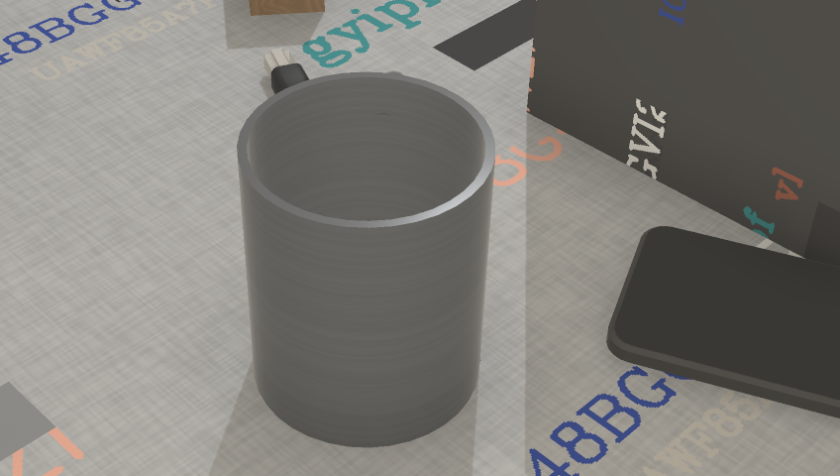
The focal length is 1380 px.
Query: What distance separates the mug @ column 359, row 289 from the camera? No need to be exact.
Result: About 401 millimeters from the camera.
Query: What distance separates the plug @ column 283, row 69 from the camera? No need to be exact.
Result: About 588 millimeters from the camera.
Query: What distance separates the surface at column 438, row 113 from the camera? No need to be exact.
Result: About 443 millimeters from the camera.
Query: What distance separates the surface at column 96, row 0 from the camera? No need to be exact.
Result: About 651 millimeters from the camera.
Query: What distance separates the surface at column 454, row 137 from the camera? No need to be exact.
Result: About 443 millimeters from the camera.
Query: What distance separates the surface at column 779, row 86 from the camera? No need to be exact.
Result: About 492 millimeters from the camera.
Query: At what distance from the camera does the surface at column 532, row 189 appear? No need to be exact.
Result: The surface at column 532, row 189 sits about 551 millimeters away.
